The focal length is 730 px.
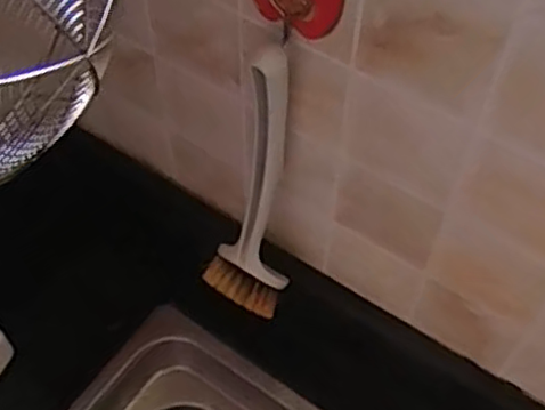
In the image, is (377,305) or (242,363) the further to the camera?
(242,363)

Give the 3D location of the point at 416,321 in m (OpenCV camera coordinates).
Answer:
(0.108, 0.087, 0.547)

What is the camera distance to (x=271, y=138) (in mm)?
443

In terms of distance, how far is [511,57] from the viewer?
320 millimetres

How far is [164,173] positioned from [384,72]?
29.1 cm

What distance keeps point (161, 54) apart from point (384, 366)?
36.4 cm

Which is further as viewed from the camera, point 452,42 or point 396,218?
point 396,218

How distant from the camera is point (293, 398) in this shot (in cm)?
62.4

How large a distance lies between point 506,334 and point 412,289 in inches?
2.86

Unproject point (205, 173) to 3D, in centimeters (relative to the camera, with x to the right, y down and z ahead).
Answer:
(-5.5, -2.6, 60.7)

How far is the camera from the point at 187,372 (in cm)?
65.8

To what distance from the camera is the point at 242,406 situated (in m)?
0.651

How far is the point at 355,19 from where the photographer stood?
36.3cm

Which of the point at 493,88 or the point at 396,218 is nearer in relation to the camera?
the point at 493,88

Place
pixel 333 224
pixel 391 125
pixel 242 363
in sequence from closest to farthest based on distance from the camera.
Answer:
pixel 391 125 → pixel 333 224 → pixel 242 363

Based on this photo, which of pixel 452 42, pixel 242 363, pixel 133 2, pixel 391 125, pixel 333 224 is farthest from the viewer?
pixel 242 363

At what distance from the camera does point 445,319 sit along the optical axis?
0.517m

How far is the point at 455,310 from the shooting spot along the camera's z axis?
0.501 m

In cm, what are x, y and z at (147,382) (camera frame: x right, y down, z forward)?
(-10.9, 15.5, 65.5)

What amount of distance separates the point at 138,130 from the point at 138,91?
0.165 feet

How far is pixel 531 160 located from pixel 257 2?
167 millimetres

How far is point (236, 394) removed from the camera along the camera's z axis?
2.134 feet

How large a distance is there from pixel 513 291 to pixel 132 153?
333mm
